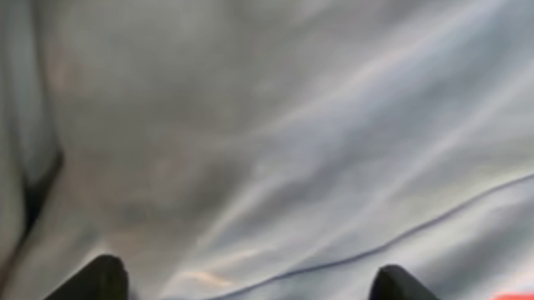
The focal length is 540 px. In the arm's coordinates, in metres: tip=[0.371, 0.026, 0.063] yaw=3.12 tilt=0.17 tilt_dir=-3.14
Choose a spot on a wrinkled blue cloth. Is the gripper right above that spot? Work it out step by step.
Wrinkled blue cloth: at (299, 43)
Spot straight below the gripper: (210, 107)
Error right in the picture ≈ 0.026 m
Error up in the picture ≈ 0.019 m
Picture right, in the arm's axes = (cos(yaw), sin(yaw)) = (cos(3.12), sin(3.12)) = (-1.000, 0.022)
Picture up, in the arm's axes = (-sin(yaw), cos(yaw)) = (-0.022, -1.000)
Move = error right · picture right + error up · picture up = 0.026 · (-1.000, 0.022) + 0.019 · (-0.022, -1.000) = (-0.026, -0.018) m
Target = tip + move = (0.371, 0.026) + (-0.026, -0.018) = (0.345, 0.008) m
Distance to move = √((-0.026)² + (-0.018)²) = 0.032 m
Lined up (within 0.02 m)? 0.032 ≥ 0.02, so no
